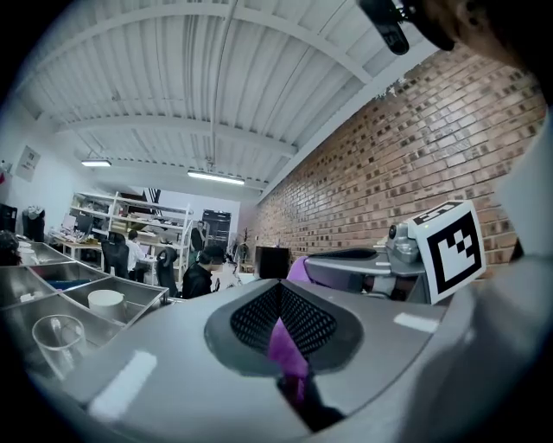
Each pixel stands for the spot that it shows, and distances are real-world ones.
Query: What's the spatial distance between point x=327, y=300 and point x=243, y=324? Reply in plain English.
Result: 53 mm or so.
Query: Ranking point x=245, y=296 and point x=375, y=317 by distance from the camera, which comes out farther? Reply in plain English.
Result: It's point x=245, y=296.
Query: Checking: how far is point x=270, y=291 from my camera right now? Reply in plain English.
Result: I'd say 89 mm.
Query: Could you estimate how far point x=314, y=306 is from the camera? Reply in plain English.
Result: Approximately 67 mm.
Query: I'd like the distance from the camera to point x=243, y=324. Reply in plain English.
Result: Somewhere near 62 mm.
Query: What is the distance between the camera and point x=221, y=299? Reply in plain English.
Result: 69 mm, roughly.
